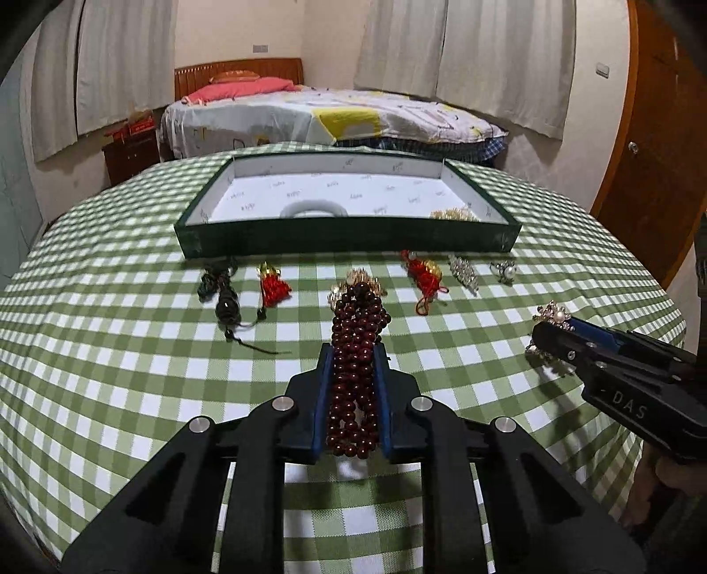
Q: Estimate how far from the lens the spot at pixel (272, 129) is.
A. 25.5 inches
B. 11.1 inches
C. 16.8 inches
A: A. 25.5 inches
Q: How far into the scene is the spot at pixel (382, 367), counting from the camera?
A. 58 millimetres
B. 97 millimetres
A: B. 97 millimetres
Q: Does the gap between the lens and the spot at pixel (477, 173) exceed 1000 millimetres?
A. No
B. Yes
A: A. No
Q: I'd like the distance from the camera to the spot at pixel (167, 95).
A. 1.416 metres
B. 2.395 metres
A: A. 1.416 metres
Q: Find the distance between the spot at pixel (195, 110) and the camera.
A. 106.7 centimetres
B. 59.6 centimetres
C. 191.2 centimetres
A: A. 106.7 centimetres
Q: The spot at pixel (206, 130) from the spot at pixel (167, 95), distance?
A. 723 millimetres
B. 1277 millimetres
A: B. 1277 millimetres
